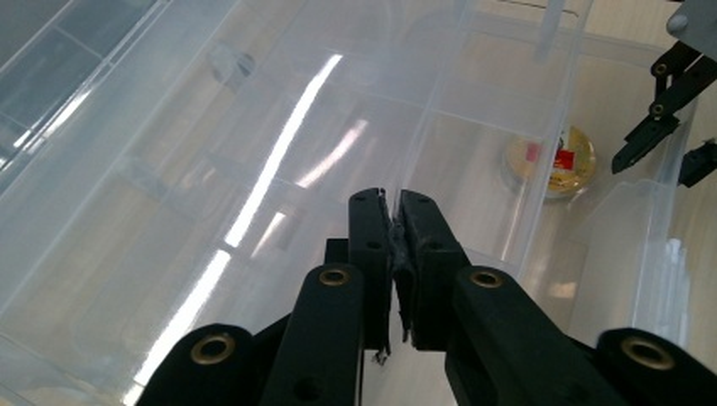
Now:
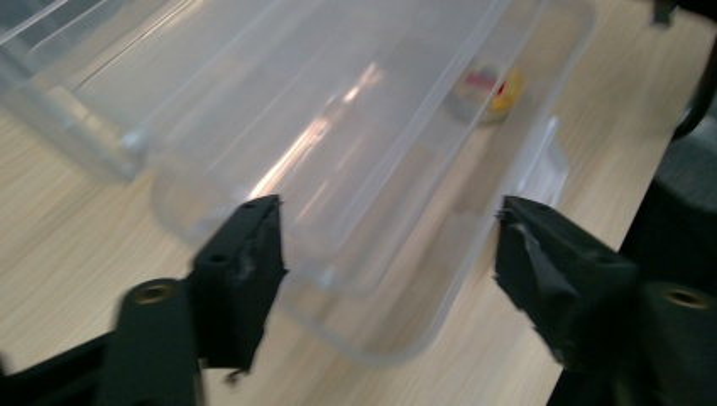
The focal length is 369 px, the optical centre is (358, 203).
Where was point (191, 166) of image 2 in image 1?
[232, 310]
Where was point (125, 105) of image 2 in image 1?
[139, 244]
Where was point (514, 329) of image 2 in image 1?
out of view
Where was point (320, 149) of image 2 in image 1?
hidden
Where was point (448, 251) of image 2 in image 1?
hidden
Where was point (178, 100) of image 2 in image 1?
[196, 227]
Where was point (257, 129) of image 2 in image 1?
[295, 248]
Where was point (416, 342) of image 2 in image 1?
out of view
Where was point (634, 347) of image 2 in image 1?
on the gripper
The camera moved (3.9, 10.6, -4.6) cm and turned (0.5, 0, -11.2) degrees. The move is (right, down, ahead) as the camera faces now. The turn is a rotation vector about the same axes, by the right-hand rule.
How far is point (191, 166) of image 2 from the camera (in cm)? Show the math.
In image 1: (232, 310)
Lens distortion: small
Corrected for the turn = (232, 310) rotated by (-0.5, 0, 11.2) degrees = (213, 287)
Shift in y = 287 - 166 = 121 px
Pixels from centre = 287 - 203 = 84 px
Depth = (focal length * move down - pixels from centre * move ahead) / shift = (369 * 10.6 - 84 * (-4.6)) / 121 = (3911.4 - (-386.4)) / 121 = 4297.8 / 121 = 35.5 cm
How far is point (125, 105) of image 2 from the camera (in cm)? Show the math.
In image 1: (139, 244)
Lens distortion: small
Corrected for the turn = (139, 244) rotated by (-0.5, 0, 11.2) degrees = (135, 204)
Shift in y = 204 - 105 = 99 px
Pixels from centre = 204 - 203 = 1 px
Depth = (focal length * move down - pixels from centre * move ahead) / shift = (369 * 10.6 - 1 * (-4.6)) / 99 = (3911.4 - (-4.6)) / 99 = 3916 / 99 = 39.6 cm
